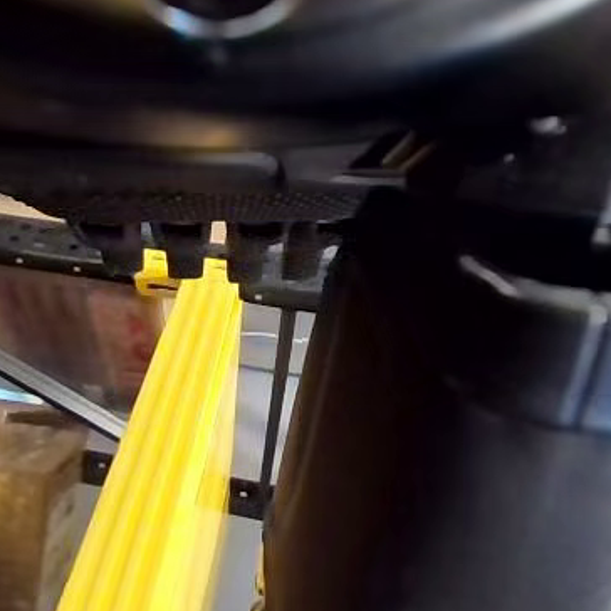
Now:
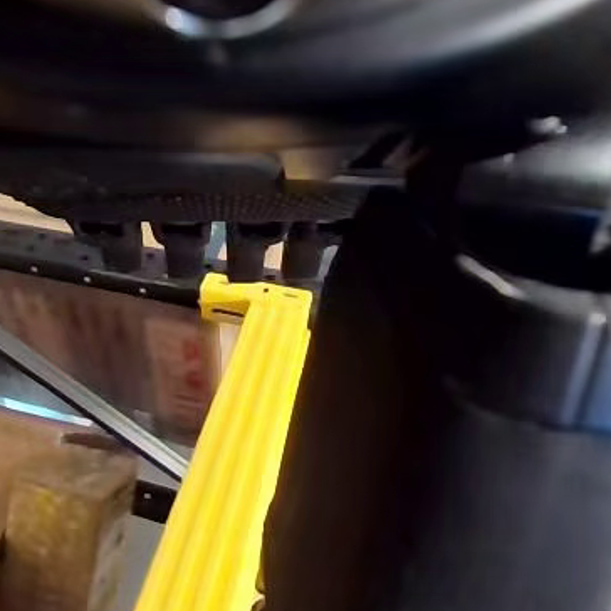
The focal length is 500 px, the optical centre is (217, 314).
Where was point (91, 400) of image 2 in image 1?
[37, 378]
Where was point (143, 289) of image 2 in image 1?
[77, 268]
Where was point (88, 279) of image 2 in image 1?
[20, 260]
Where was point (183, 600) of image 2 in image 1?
[119, 554]
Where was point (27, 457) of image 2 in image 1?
out of view
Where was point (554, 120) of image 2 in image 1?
on the gripper
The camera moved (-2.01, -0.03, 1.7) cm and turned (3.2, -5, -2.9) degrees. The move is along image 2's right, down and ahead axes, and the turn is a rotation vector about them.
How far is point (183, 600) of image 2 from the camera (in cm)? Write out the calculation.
Match in image 1: (119, 554)
Lens distortion: small
Without the rotation = (119, 554) rotated by (-3.2, 5, 2.9) degrees = (149, 581)
Shift in x = 149 - 183 = -34 px
Pixels from centre = 149 - 217 = -68 px
Depth = (focal length × move right - pixels from centre × move ahead) / shift = (500 × (-2.01) - (-68) × 1.7) / (-34) = (-1005 - (-115.6)) / (-34) = -889.4 / (-34) = 26.2 cm
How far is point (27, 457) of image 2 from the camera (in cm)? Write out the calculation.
Match in image 1: out of view, so can't triangulate
Depth ≈ 50.4 cm
